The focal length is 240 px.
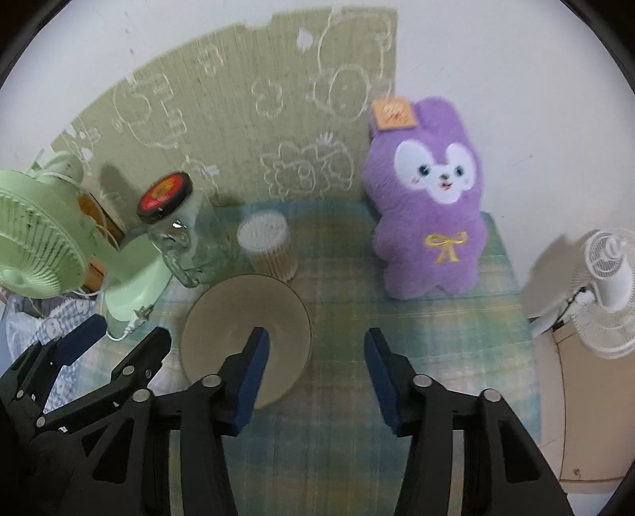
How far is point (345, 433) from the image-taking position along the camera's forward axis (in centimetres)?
19.8

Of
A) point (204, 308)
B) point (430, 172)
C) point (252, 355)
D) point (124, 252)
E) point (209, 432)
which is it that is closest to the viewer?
point (209, 432)

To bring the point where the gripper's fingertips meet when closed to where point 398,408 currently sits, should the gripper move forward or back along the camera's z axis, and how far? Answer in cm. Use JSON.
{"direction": "back", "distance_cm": 6.1}

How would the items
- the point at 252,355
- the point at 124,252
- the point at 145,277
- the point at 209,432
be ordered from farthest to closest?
the point at 124,252
the point at 145,277
the point at 252,355
the point at 209,432

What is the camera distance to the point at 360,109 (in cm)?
23.3

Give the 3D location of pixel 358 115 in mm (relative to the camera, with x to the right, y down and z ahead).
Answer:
(50, -182, 240)

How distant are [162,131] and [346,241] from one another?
0.304 metres

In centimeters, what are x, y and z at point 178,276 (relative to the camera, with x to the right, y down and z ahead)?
(-16.8, 0.6, 26.7)

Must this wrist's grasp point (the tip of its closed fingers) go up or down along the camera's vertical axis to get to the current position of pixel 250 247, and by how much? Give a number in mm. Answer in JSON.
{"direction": "up", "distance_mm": 61}

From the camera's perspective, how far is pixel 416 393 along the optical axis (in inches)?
2.74

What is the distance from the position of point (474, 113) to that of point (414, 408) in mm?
319

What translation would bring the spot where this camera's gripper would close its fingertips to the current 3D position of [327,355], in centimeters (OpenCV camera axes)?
(1.1, 5.0, 11.5)

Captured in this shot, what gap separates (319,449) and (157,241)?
0.273 meters

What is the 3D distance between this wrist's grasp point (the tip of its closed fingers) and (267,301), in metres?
0.106

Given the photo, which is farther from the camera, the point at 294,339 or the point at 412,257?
the point at 412,257

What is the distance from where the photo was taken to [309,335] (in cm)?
18.7

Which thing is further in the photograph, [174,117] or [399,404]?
[174,117]

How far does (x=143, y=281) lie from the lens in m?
0.309

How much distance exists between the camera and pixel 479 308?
0.797ft

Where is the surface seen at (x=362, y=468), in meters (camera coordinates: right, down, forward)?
(0.044, 0.188, 0.174)

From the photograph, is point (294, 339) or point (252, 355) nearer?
point (252, 355)

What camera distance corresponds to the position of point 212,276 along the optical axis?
300 mm

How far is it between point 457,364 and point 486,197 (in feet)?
0.888

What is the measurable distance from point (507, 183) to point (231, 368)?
425mm

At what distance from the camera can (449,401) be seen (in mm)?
63

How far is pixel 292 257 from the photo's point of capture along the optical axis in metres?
0.284

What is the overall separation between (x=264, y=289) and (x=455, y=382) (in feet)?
0.709
